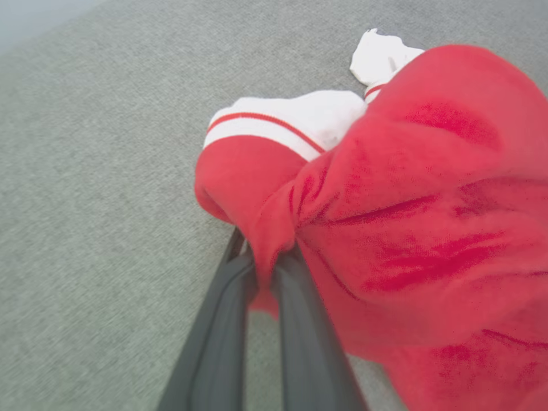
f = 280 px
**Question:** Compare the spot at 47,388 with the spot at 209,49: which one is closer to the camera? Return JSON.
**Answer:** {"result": "spot at 47,388"}

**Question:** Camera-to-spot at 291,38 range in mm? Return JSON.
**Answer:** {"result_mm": 220}

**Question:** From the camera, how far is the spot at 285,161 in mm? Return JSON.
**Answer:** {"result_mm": 99}

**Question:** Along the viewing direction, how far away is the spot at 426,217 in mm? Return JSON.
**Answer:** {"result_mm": 94}

